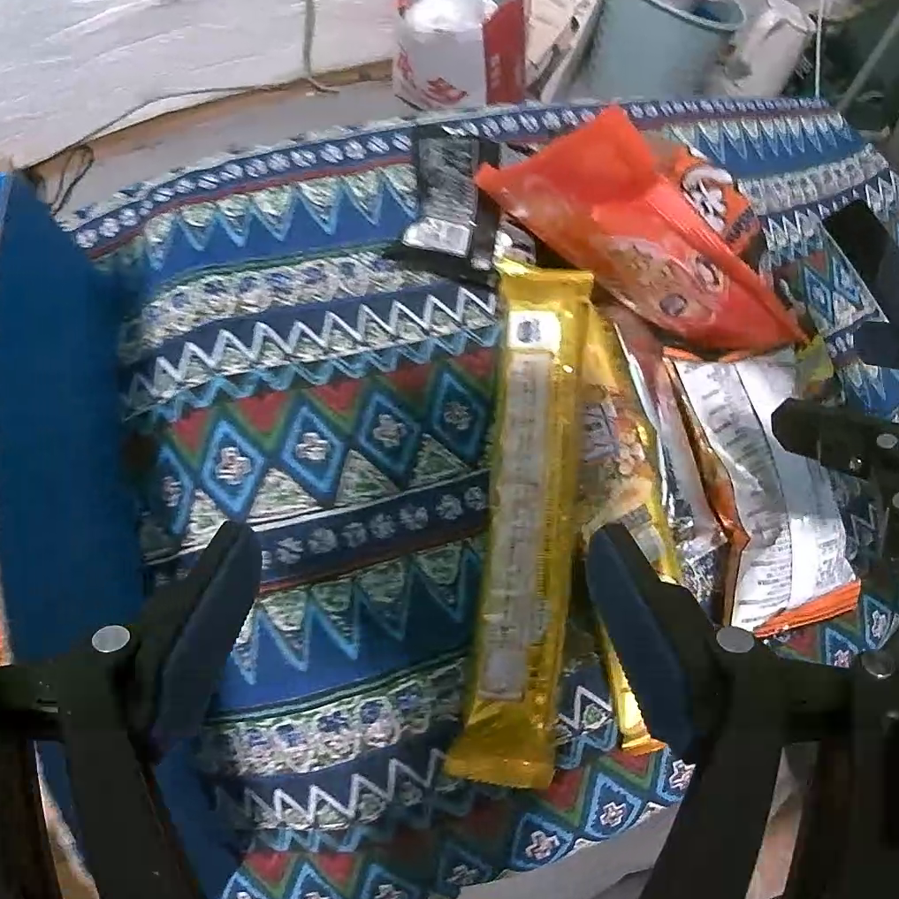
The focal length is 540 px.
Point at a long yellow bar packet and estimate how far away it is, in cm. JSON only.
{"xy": [505, 745], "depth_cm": 17.3}
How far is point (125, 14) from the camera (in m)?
0.567
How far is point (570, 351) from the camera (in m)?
0.217
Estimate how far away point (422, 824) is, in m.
0.169
